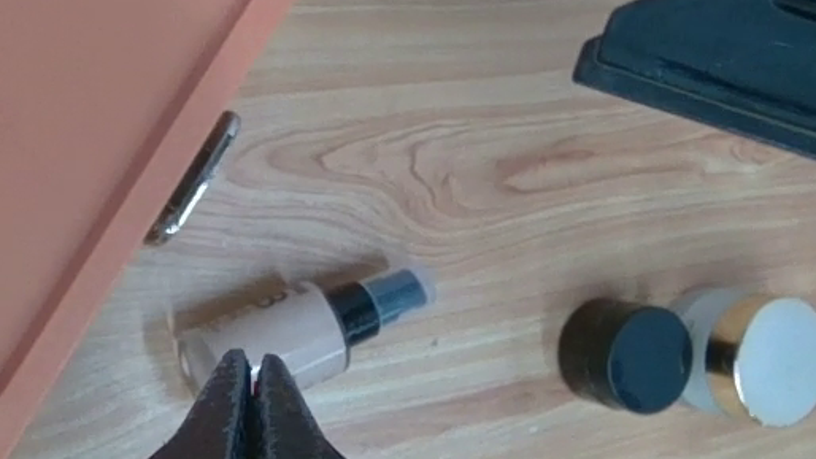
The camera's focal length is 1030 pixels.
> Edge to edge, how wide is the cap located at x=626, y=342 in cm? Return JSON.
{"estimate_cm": 5.4}
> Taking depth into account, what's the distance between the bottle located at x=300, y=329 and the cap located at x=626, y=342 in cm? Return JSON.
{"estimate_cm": 14.6}
